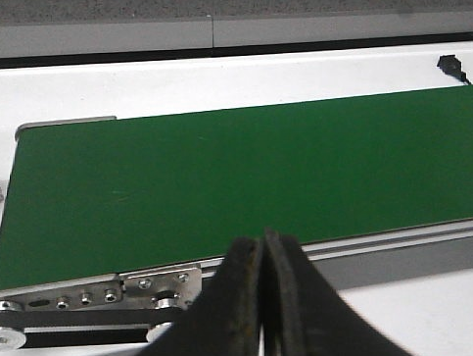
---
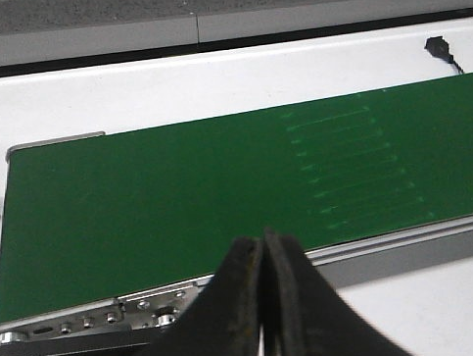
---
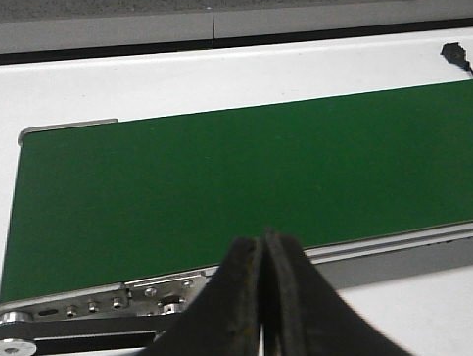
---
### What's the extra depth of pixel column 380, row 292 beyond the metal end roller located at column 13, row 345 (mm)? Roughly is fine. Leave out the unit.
96

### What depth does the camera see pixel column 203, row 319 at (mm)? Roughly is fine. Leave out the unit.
77

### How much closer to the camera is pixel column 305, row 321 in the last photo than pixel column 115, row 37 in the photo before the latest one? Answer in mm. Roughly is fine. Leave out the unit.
488

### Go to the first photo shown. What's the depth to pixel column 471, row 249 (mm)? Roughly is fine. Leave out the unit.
383

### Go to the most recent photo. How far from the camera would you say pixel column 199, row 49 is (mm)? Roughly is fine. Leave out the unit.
593

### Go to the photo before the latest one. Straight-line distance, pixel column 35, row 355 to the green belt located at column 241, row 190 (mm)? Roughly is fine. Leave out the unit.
175

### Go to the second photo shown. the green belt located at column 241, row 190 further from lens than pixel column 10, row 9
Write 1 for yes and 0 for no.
0

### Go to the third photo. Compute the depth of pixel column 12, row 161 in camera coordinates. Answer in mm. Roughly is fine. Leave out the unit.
477

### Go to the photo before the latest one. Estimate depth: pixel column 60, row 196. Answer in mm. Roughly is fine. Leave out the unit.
379

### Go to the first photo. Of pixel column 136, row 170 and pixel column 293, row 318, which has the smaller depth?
pixel column 293, row 318

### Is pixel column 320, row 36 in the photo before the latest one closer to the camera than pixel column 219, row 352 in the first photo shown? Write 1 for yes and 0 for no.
0

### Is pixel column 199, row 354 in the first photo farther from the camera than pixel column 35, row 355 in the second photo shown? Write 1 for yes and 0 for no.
0

